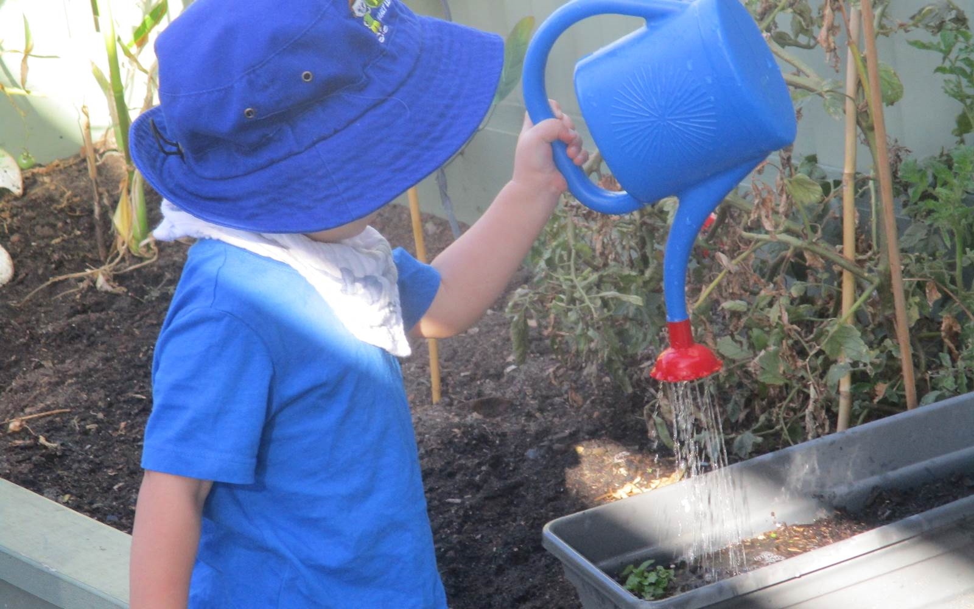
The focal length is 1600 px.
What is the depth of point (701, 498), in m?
1.597
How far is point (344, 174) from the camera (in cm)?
121.2
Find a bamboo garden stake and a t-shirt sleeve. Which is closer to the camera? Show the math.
Bamboo garden stake: pixel (850, 209), depth ≈ 166.2 cm
T-shirt sleeve: pixel (209, 397), depth ≈ 118.2 cm
Compare the depths: 118.2 < 166.2
Closer: t-shirt sleeve
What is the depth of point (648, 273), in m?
1.911
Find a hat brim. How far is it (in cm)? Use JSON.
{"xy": [349, 151], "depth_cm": 121.3}
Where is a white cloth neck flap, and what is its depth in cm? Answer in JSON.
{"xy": [325, 270], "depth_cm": 128.3}
